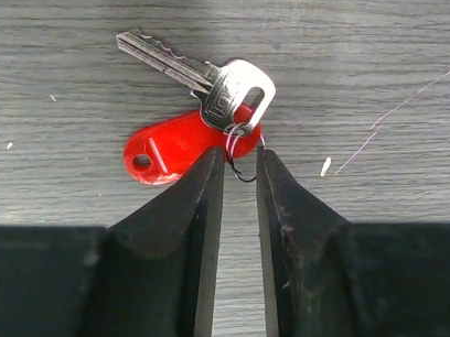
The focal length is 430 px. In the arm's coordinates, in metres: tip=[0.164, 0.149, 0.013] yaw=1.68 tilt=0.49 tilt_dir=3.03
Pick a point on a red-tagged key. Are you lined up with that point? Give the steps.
Red-tagged key: pixel (161, 151)
Spot straight below the gripper: (239, 157)
Offset right in the image: about -0.026 m
Offset up in the image: about 0.006 m
Image right, in the arm's axes = (cos(yaw), sin(yaw)) = (cos(1.68), sin(1.68)) = (-0.109, 0.994)
Image up, in the arm's axes = (-sin(yaw), cos(yaw)) = (-0.994, -0.109)
Move = offset right * image right + offset up * image up = -0.026 * (-0.109, 0.994) + 0.006 * (-0.994, -0.109) = (-0.003, -0.026) m
Goal = tip + move = (0.164, 0.149) + (-0.003, -0.026) = (0.161, 0.123) m
Length of the move = sqrt((-0.003)^2 + (-0.026)^2) = 0.026 m
Lined up (within 0.02 m)? 0.026 >= 0.02, so no
